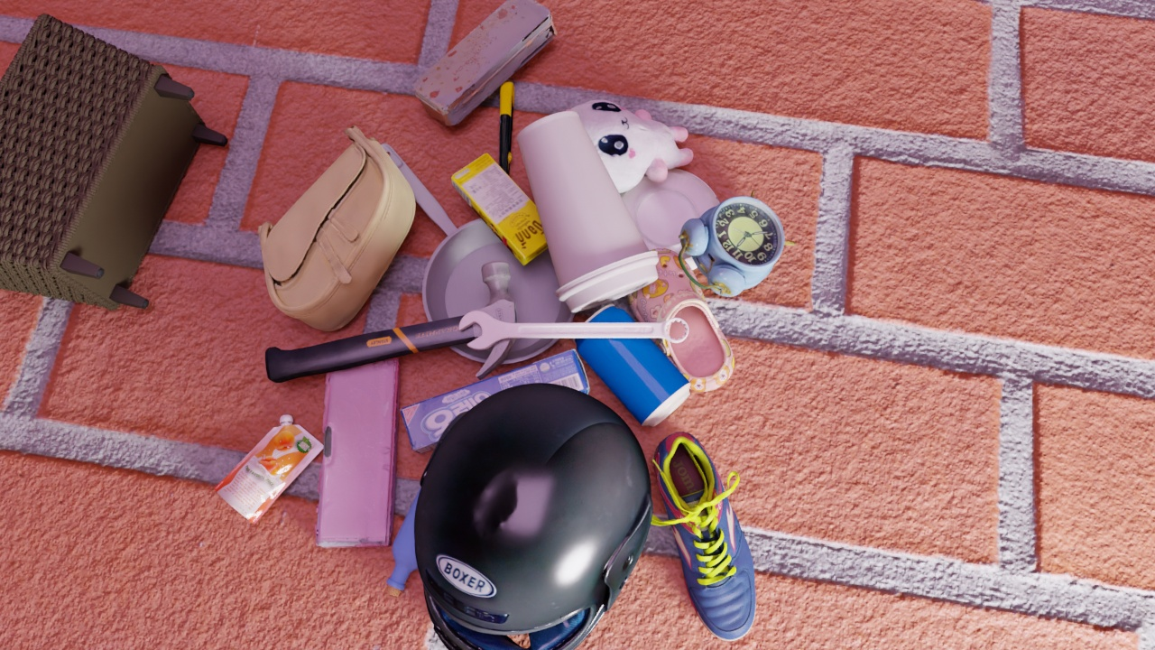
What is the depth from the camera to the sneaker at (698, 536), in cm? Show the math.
Opposite edges: (686, 432), (721, 639)
Real size across the line of sight: about 24.2 cm
Size in pixels = sqrt((721 - 686)^2 + (639 - 432)^2) = 210 px
Focal length: about 830 px
Distance from the camera = focal length * real size / size in pixels = 830 * 24.2 / 210 = 95.6 cm
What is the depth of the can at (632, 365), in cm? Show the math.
Opposite edges: (588, 317), (673, 412)
Real size across the line of sight: about 15.6 cm
Size in pixels = sqrt((673 - 588)^2 + (412 - 317)^2) = 127 px
Distance from the camera = focal length * real size / size in pixels = 830 * 15.6 / 127 = 102.0 cm
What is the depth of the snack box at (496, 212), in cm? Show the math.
Opposite edges: (467, 164), (543, 251)
Real size across the line of sight: about 14.9 cm
Size in pixels = sqrt((543 - 467)^2 + (251 - 164)^2) = 116 px
Distance from the camera = focal length * real size / size in pixels = 830 * 14.9 / 116 = 106.6 cm
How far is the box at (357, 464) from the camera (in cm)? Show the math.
Opposite edges: (363, 365), (353, 546)
Real size across the line of sight: about 22.1 cm
Size in pixels = sqrt((363 - 353)^2 + (546 - 365)^2) = 181 px
Distance from the camera = focal length * real size / size in pixels = 830 * 22.1 / 181 = 101.3 cm
